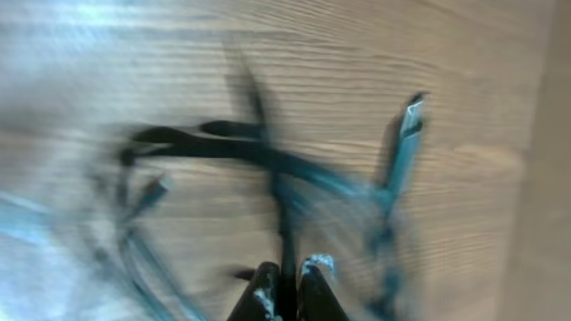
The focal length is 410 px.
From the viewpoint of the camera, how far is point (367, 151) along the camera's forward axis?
558mm

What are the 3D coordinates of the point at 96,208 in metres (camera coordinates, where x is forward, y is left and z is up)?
(0.377, 0.173, -0.044)

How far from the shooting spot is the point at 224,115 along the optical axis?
0.429m

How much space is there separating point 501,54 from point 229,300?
23.96 inches

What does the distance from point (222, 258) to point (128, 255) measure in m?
0.104

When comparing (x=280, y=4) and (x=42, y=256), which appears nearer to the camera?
(x=42, y=256)

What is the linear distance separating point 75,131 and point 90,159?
2.9 cm

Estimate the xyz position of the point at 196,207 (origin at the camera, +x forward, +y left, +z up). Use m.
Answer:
(0.432, 0.093, -0.049)

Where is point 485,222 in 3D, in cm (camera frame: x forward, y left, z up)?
(77.7, -38.3, -11.9)

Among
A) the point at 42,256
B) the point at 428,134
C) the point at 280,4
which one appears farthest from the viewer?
the point at 428,134

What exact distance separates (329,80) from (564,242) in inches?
24.15

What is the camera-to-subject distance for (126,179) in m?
0.387

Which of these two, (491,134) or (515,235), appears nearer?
(491,134)

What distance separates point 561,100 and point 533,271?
1.140 feet

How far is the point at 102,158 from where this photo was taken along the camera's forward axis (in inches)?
14.60

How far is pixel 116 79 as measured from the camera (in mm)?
363

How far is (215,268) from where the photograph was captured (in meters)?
0.460

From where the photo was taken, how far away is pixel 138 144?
0.387 meters

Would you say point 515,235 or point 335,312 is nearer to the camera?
point 335,312

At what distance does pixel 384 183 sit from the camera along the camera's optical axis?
59.1cm

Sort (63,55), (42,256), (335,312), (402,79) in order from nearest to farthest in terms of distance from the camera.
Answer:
(335,312) < (63,55) < (42,256) < (402,79)

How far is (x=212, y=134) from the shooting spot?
426 mm

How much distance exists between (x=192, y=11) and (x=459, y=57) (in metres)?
0.444
